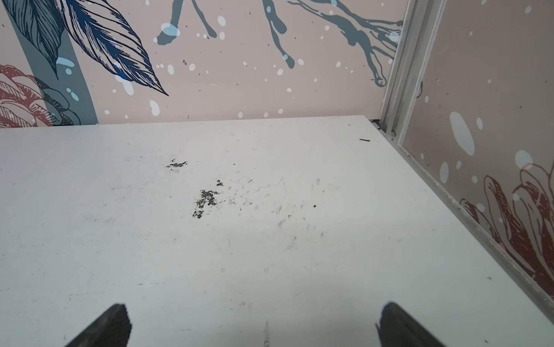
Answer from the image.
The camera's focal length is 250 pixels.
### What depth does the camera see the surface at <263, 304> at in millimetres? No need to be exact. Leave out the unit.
210

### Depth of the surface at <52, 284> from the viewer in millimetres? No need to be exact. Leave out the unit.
209

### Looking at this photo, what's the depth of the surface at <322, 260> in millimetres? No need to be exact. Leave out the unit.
246

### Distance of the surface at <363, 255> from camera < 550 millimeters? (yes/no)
yes

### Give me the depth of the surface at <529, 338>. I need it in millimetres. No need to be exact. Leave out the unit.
205

